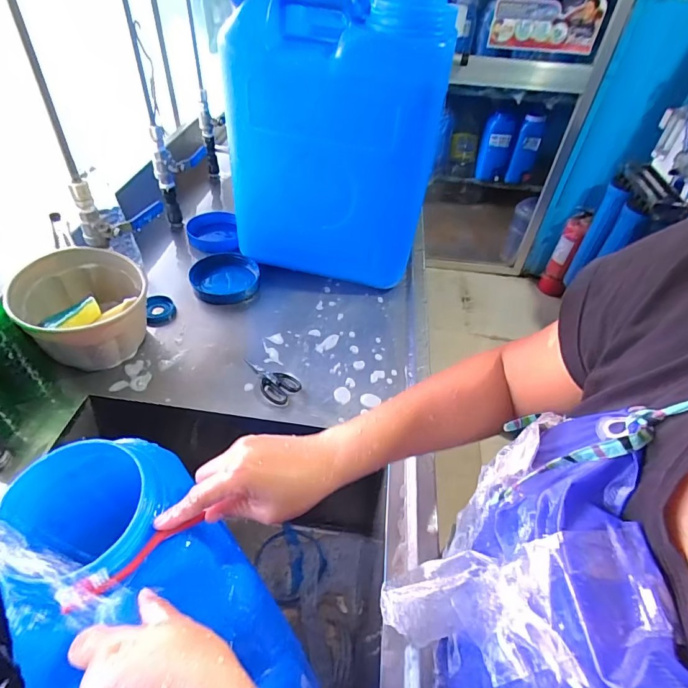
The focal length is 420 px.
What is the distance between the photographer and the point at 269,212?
719mm

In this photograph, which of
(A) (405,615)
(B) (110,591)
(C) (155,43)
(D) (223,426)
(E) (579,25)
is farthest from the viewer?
(E) (579,25)

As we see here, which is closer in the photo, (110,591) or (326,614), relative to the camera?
(110,591)

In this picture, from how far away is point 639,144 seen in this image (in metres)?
1.871

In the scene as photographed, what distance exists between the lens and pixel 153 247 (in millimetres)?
863

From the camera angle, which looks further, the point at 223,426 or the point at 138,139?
the point at 138,139

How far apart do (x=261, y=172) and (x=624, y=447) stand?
0.629 meters

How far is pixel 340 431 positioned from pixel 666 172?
193.1 centimetres

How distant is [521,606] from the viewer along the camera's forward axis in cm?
20.7

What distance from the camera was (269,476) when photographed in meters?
0.333

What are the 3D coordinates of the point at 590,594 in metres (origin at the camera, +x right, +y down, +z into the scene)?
(0.107, 0.109, 0.181)

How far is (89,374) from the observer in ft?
2.011

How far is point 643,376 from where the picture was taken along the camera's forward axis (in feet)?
0.769

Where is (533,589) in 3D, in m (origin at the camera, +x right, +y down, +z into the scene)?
(0.092, 0.119, 0.202)

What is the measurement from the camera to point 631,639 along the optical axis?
16.6 cm

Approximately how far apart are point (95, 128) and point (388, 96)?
52.5 centimetres

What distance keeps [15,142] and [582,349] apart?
0.792 m

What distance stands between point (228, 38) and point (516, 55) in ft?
5.404

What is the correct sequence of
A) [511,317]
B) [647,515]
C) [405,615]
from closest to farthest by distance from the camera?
1. [647,515]
2. [405,615]
3. [511,317]

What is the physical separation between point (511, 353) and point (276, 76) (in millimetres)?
486

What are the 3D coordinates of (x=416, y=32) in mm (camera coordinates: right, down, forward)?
(90, -384, 512)

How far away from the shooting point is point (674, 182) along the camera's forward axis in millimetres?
1580
